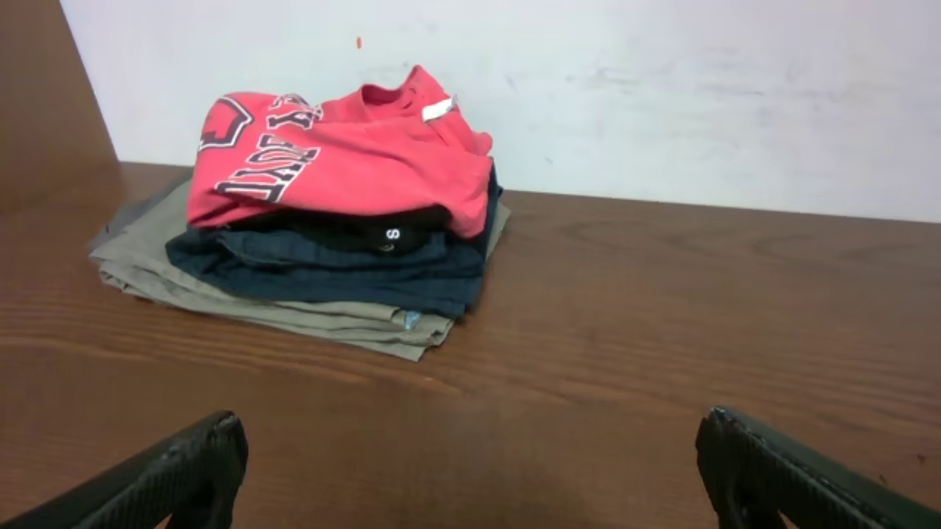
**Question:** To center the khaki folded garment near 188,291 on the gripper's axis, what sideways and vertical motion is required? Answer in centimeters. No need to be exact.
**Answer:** Left by 22 cm / down by 11 cm.

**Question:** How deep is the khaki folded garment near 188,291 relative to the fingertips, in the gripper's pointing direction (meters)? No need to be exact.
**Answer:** ~0.25 m.

